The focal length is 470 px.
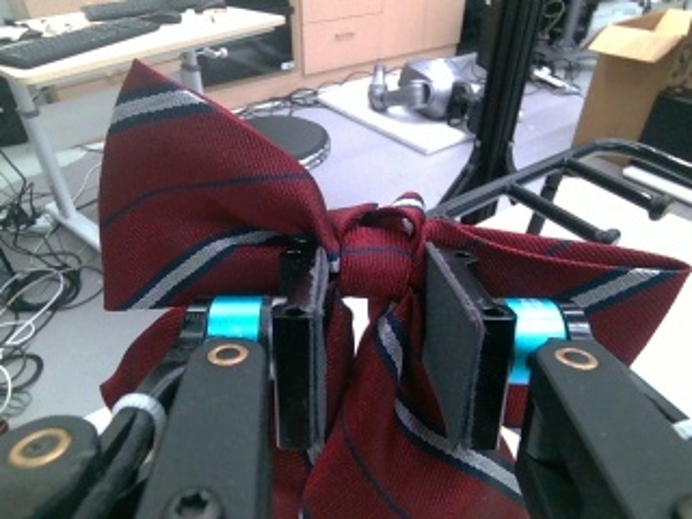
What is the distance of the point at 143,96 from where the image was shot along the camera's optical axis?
0.277ft

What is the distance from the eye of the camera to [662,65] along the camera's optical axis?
1.786m

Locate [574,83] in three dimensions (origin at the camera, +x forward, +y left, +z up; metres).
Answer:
(2.972, -1.423, 1.103)

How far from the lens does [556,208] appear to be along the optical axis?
19.9 cm

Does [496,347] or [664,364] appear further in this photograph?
[664,364]

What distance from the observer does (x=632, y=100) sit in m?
1.888

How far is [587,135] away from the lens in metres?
2.093

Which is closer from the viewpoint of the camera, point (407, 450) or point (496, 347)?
point (496, 347)

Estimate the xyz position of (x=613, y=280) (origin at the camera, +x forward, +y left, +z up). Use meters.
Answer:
(0.087, -0.049, -0.004)

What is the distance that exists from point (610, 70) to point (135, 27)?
174.9 centimetres

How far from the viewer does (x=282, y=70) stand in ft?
8.755

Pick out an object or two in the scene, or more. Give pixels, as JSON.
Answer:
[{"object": "striped maroon bow tie", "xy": [228, 217]}]

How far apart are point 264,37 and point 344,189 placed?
1.291 m

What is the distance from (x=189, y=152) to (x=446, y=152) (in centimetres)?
219.0

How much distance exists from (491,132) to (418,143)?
2.712 ft

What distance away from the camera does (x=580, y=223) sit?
19.1 centimetres

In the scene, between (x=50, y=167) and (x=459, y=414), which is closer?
(x=459, y=414)

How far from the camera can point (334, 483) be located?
0.291ft
